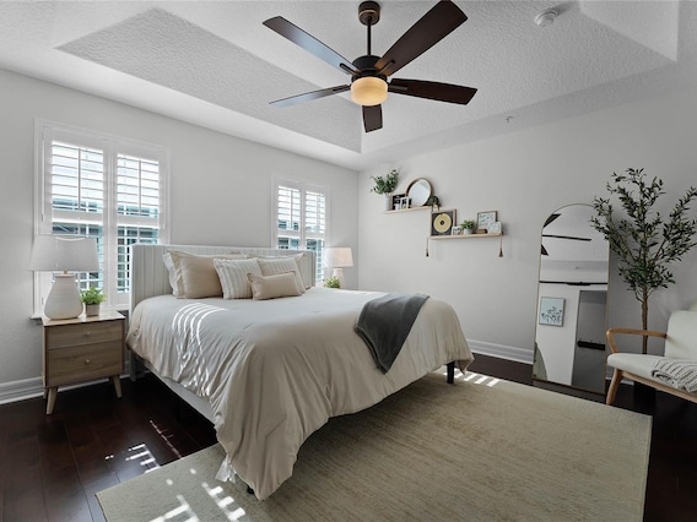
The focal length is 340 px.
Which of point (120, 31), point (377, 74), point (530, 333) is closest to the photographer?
point (377, 74)

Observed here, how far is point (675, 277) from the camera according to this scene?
2973 mm

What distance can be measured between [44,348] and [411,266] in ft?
13.1

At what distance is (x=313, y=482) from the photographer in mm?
1784

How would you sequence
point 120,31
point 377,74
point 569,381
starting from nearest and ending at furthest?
point 377,74 → point 120,31 → point 569,381

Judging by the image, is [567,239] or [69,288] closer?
[69,288]

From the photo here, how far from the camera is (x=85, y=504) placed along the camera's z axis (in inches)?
66.4

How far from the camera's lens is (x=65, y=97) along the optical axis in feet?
10.3

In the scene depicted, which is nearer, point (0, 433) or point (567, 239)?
point (0, 433)

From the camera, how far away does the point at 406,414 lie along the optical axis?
2.48 metres

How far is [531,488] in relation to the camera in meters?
1.70

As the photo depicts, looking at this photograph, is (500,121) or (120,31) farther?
(500,121)

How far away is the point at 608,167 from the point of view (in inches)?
132

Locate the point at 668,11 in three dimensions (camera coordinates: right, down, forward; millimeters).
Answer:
(2176, -1698, 2237)

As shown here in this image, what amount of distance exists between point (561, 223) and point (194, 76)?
387 cm

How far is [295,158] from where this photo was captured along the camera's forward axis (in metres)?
4.88

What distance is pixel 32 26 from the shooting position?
243 cm

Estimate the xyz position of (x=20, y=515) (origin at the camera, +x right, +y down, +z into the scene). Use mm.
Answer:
(-1478, 1151, 1628)

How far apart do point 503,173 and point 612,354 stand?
2.30 metres

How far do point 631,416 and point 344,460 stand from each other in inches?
86.5

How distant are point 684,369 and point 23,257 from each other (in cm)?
504

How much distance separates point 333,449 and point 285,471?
0.57 m

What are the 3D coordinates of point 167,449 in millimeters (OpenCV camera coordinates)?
(-1094, 1144, 2145)
